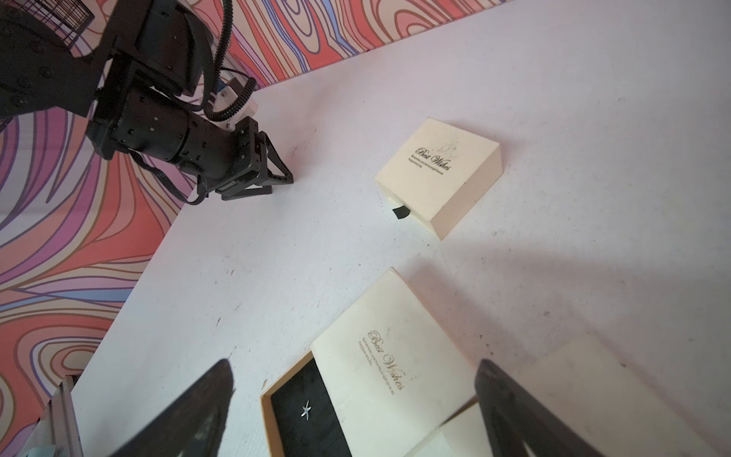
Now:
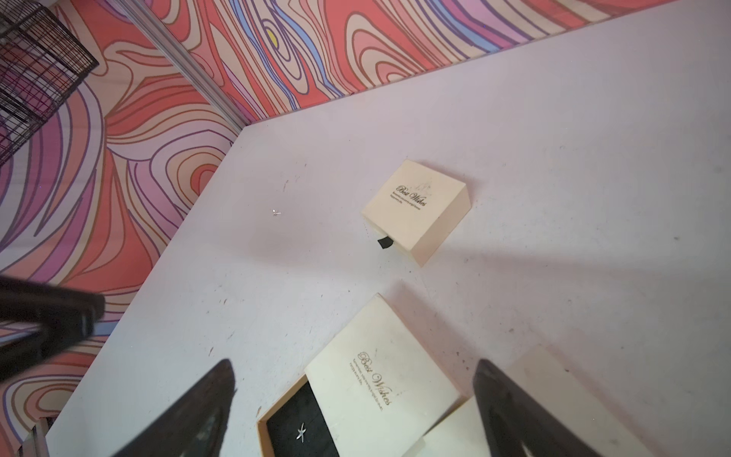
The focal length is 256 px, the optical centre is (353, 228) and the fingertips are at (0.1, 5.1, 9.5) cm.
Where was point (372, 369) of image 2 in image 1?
[384, 349]
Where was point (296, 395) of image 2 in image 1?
[301, 371]
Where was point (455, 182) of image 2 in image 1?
[487, 142]
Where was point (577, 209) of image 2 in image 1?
[637, 173]
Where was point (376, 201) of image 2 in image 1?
[392, 166]
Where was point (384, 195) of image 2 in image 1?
[401, 159]
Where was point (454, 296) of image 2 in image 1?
[479, 273]
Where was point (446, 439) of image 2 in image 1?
[466, 431]
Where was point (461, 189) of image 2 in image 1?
[493, 150]
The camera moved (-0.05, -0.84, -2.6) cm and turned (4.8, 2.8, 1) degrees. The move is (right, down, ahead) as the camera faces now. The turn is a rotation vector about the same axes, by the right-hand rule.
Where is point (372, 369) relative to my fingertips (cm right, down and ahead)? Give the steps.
Same point in image 1: (384, 349)
Lens distortion: small
With the camera's turn undone = (384, 349) rotated by (-4.8, -2.8, -1) degrees = (375, 375)
Disparity in y = 375 - 369 = 6 px, too small to triangulate
Depth by eye ≈ 19.9 cm
Right of the camera ≈ 1.6 cm
Down from the camera ≈ 10.3 cm
From the fingertips = (right, down, depth) - fingertips = (1.6, 10.3, 19.9) - (0.1, 5.1, 9.5) = (1.5, 5.2, 10.4) cm
Between the fingers? no
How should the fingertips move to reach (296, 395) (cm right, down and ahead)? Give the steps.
Same point in image 1: (301, 371)
Lens distortion: small
With the camera's turn undone = (301, 371) rotated by (-4.8, -2.8, -1) degrees = (288, 404)
Disparity in y = 404 - 395 = 9 px, too small to triangulate
Depth by eye ≈ 23.7 cm
Right of the camera ≈ -5.3 cm
Down from the camera ≈ 14.4 cm
From the fingertips = (right, down, depth) - fingertips = (-5.3, 14.4, 23.7) - (0.1, 5.1, 9.5) = (-5.4, 9.3, 14.2) cm
Between the fingers? no
